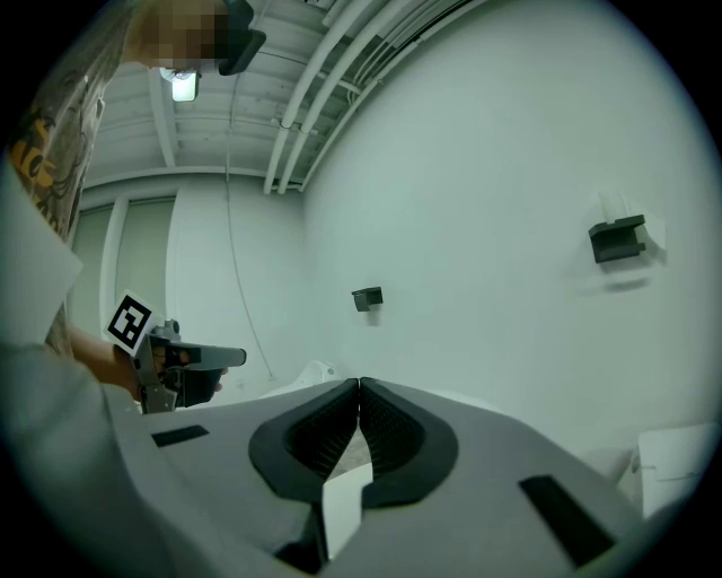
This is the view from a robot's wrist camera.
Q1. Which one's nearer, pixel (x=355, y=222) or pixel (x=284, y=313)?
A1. Pixel (x=355, y=222)

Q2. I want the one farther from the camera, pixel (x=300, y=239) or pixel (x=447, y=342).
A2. Pixel (x=300, y=239)

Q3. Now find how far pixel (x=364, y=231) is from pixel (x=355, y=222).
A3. 13.6 centimeters

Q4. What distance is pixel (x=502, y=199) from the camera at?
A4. 46.8 centimeters

